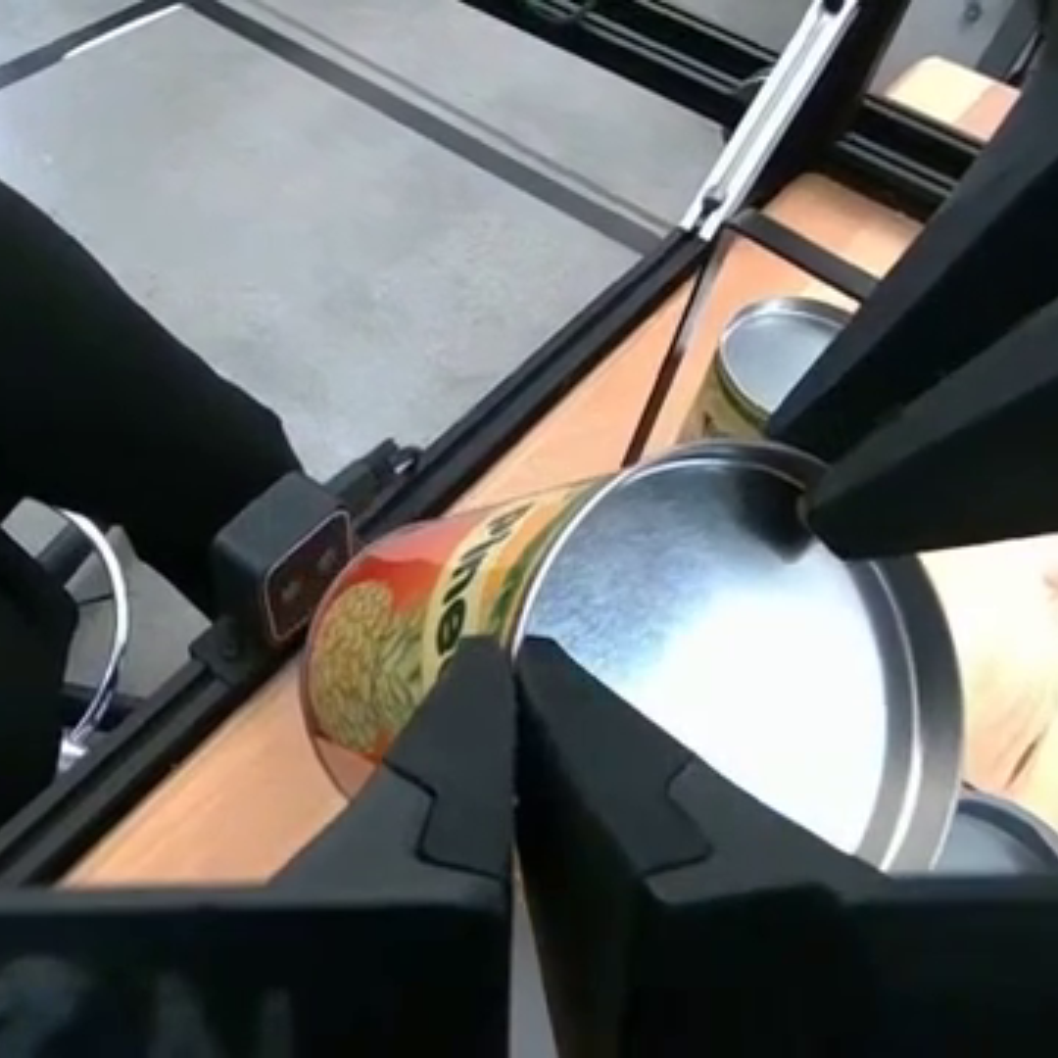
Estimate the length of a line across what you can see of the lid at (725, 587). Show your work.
True size ≈ 6.2 cm
Opposite edges: (595, 497), (959, 750)
Apparent size = sqrt((959 - 595)^2 + (750 - 497)^2) = 443 px
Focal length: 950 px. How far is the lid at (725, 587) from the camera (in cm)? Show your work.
Depth = focal length * true size / apparent size = 950 * 6.2 / 443 = 13.3 cm
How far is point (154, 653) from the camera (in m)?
1.165
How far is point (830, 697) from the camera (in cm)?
13.3
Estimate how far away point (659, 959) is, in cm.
5.6
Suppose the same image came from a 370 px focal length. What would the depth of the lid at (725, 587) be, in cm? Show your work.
Depth = focal length * true size / apparent size = 370 * 6.2 / 443 = 5.2 cm
